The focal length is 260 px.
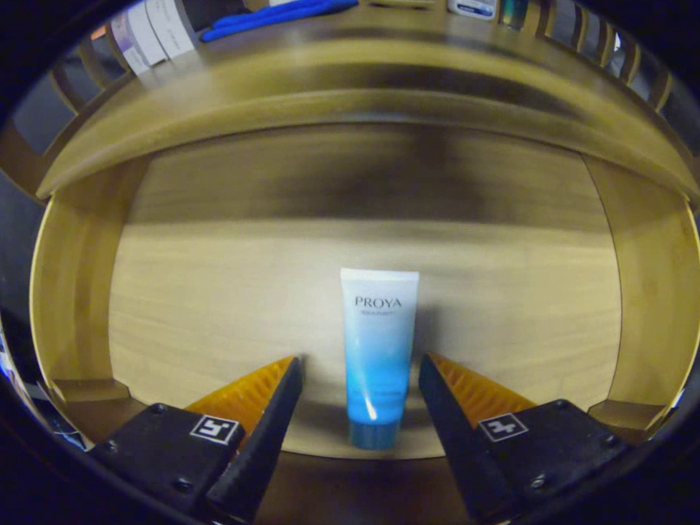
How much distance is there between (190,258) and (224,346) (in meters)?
0.078

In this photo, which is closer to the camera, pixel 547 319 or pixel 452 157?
pixel 547 319

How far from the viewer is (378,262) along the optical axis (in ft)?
0.507

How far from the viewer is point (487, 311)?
0.138m

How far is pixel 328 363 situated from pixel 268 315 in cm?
4.8

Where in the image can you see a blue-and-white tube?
(377,352)

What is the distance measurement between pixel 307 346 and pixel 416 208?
0.119m

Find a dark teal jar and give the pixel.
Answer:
(513, 3)

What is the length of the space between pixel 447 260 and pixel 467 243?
0.065ft

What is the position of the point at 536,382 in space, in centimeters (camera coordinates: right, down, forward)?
(12.0, 9.1, 11.8)

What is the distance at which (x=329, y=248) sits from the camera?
0.527 feet

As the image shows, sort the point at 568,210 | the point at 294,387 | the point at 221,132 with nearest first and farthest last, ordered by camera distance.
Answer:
the point at 221,132 → the point at 294,387 → the point at 568,210

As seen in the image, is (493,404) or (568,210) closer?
(493,404)

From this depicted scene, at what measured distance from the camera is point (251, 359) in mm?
144

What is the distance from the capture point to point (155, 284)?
0.545ft

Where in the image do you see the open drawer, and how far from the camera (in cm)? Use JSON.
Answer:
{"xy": [200, 303], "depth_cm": 15.8}

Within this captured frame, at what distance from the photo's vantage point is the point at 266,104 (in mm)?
67

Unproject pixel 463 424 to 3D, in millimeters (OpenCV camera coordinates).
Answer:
(39, 67, 68)

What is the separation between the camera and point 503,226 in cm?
15.2

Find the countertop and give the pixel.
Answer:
(355, 77)

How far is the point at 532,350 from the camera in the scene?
0.412ft
